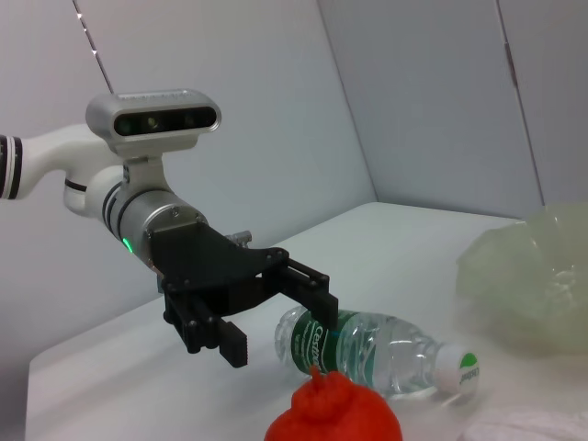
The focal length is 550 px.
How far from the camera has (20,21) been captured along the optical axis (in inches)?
29.88

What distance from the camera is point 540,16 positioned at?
0.541m

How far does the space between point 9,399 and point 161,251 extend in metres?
0.599

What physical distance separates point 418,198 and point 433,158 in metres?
0.102

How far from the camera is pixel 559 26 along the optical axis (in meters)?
0.527

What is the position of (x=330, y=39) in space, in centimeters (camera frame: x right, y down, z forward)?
(5.0, -30.4, 93.4)

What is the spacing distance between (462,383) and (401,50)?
521 millimetres

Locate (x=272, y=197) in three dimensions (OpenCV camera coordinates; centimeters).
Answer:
(-4.8, -4.2, 95.1)

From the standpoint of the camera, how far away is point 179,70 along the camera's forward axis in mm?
854

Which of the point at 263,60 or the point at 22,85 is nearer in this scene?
the point at 22,85

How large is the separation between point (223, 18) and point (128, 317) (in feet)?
1.573

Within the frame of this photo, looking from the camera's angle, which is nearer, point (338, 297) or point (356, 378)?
point (356, 378)

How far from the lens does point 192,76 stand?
2.831 ft

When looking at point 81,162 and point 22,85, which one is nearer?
point 81,162

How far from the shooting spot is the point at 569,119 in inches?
22.10

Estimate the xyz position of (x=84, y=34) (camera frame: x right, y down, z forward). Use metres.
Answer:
(-0.305, -0.265, 0.793)

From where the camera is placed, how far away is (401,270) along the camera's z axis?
66.2 cm

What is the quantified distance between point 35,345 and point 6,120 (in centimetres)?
32.6

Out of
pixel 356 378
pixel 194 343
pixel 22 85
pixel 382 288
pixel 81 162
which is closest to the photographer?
pixel 194 343

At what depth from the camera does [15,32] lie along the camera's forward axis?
0.759m

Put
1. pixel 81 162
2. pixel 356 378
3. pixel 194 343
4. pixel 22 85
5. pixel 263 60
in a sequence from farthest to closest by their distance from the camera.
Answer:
pixel 263 60 > pixel 22 85 > pixel 81 162 > pixel 356 378 > pixel 194 343

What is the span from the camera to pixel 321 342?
0.441 metres

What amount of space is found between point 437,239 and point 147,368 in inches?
15.34
